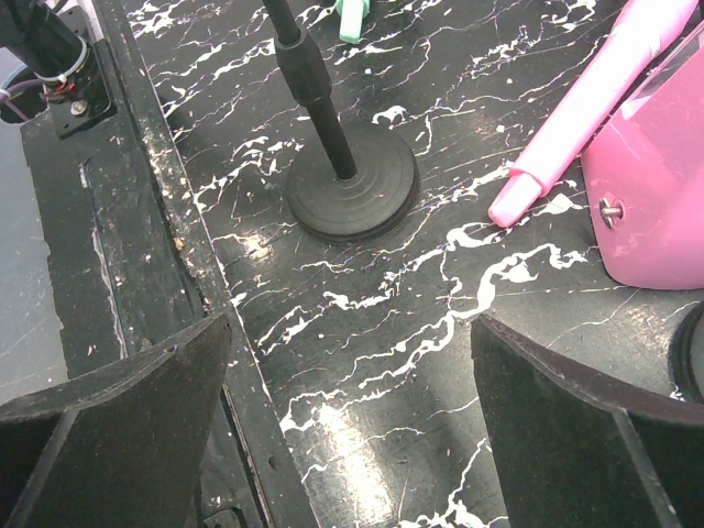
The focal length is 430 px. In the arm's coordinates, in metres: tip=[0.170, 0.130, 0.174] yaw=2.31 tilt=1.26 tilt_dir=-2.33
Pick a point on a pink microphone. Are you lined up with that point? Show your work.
Pink microphone: pixel (649, 24)
Spot straight below the gripper: (400, 385)
Offset right in the picture: about 0.193 m
Offset up in the picture: about 0.242 m
Picture right, in the arm's axes = (cos(yaw), sin(yaw)) = (cos(2.31), sin(2.31)) = (-0.674, 0.739)
Picture up, in the arm's axes = (-sin(yaw), cos(yaw)) = (-0.739, -0.674)
Move = offset right * picture right + offset up * picture up = 0.193 * (-0.674, 0.739) + 0.242 * (-0.739, -0.674) = (-0.309, -0.020) m
Target = tip + move = (0.170, 0.130) + (-0.309, -0.020) = (-0.139, 0.110) m
Distance to move = sqrt((-0.309)^2 + (-0.020)^2) = 0.310 m
Lined up (within 0.02 m)? 0.310 >= 0.02, so no
